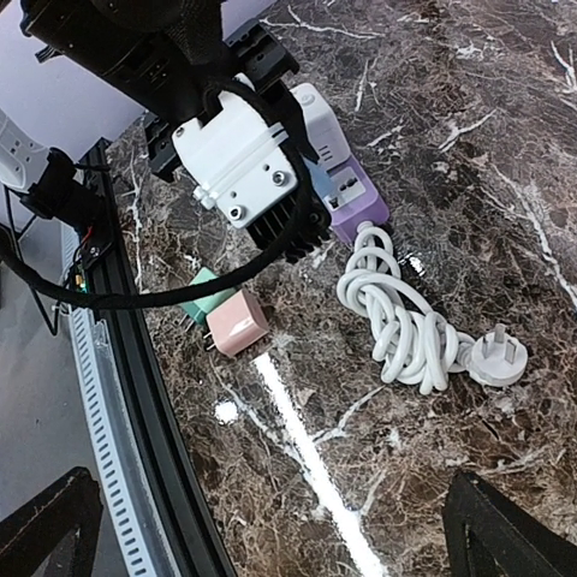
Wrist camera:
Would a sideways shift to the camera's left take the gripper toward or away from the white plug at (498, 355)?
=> Away from.
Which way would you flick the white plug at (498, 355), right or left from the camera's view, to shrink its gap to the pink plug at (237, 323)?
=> Left.
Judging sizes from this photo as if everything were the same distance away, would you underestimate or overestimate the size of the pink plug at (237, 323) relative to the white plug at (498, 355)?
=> Underestimate.
